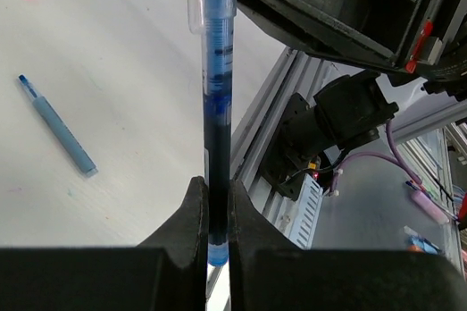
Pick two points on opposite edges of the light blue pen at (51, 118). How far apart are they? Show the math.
Actual span ≈ 10.4 cm
Edge pixels: (20, 75), (92, 174)
Apparent span = √((92 - 20)² + (174 - 75)²) = 122 px
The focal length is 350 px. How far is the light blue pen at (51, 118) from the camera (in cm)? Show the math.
Depth = focal length × actual span / apparent span = 350 × 10.4 / 122 = 29.8 cm
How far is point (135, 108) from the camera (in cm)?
36.6
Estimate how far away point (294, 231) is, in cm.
44.7
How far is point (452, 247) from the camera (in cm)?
76.3
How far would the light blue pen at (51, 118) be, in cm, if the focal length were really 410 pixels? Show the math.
Depth = focal length × actual span / apparent span = 410 × 10.4 / 122 = 35.0 cm
